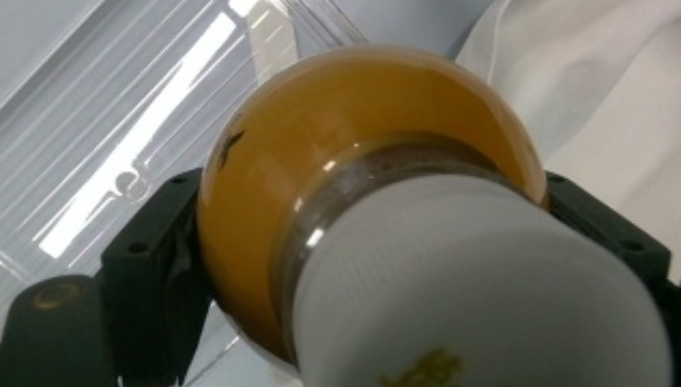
### What is the depth value of the surface at (426,11) (centimeters)? Return JSON.
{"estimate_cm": 24.9}

### Give the pixel coordinates of an amber bulb. Return JSON.
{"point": [336, 168]}

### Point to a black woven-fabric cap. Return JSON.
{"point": null}

